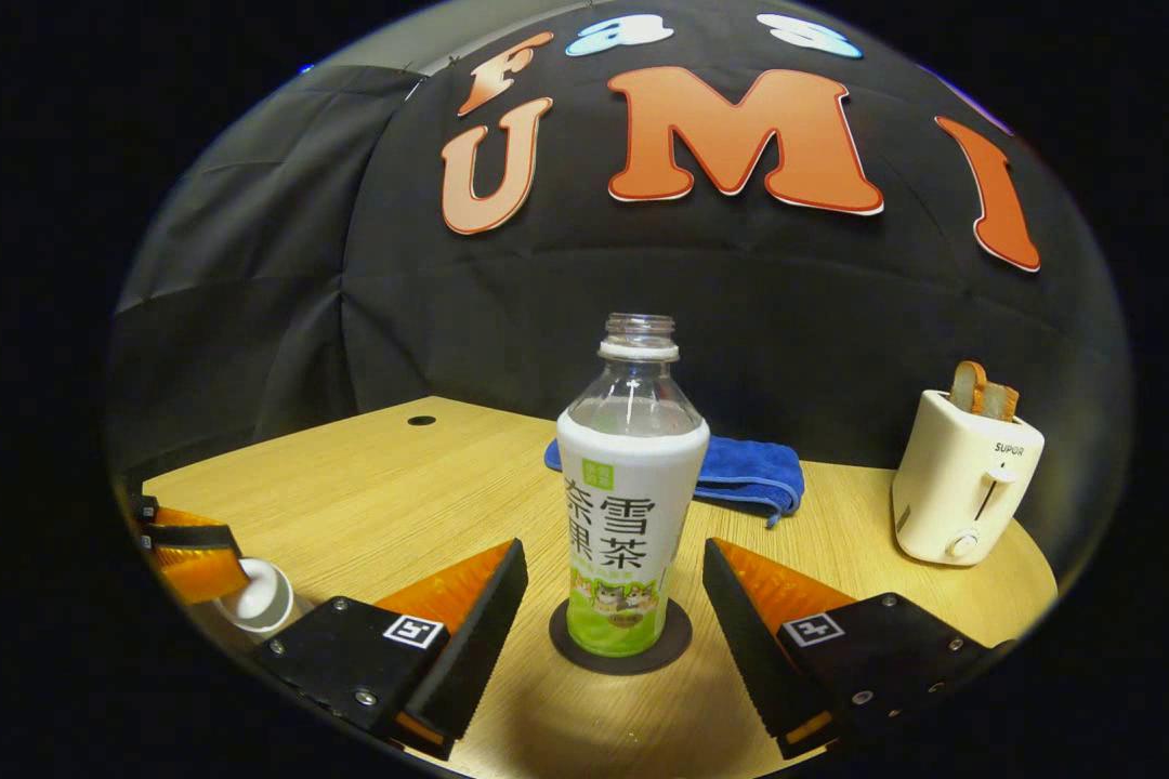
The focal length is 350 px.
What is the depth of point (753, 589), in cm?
9.6
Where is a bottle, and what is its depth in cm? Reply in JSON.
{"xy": [631, 509], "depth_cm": 11.5}
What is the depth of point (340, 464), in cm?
40.0
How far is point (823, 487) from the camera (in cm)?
37.9
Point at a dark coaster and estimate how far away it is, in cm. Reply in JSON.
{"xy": [673, 639], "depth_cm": 17.6}
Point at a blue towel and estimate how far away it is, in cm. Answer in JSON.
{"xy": [750, 471], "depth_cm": 34.9}
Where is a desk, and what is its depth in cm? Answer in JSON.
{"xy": [393, 475], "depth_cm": 39.6}
